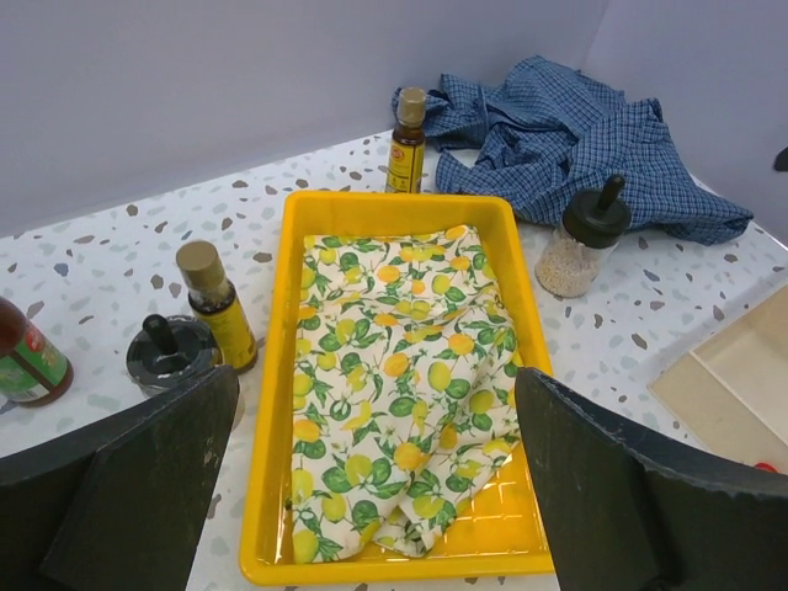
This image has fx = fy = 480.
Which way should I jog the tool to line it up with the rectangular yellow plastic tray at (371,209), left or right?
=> left
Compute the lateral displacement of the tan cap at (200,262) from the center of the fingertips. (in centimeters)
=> left 13.4 cm
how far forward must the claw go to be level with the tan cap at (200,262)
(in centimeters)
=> 16.7 cm
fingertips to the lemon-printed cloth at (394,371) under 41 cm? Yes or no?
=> yes
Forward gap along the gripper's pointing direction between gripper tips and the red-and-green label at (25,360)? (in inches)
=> 5.4 in
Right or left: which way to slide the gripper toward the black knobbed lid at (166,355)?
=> left
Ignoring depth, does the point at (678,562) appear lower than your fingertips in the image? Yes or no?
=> yes
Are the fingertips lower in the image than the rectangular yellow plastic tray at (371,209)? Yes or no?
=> yes
